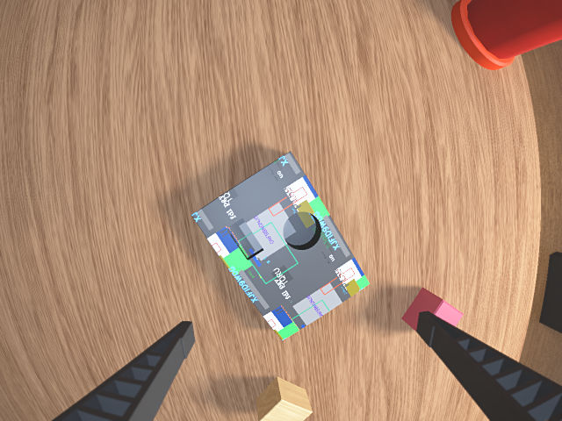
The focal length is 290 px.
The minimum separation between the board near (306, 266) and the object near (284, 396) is 5.1 cm.
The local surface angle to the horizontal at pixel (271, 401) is 89°.
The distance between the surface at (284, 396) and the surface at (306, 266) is 11.8 cm.
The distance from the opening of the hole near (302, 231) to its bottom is 1.7 cm.
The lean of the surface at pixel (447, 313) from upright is 90°.
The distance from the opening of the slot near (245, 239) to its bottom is 0.8 cm.
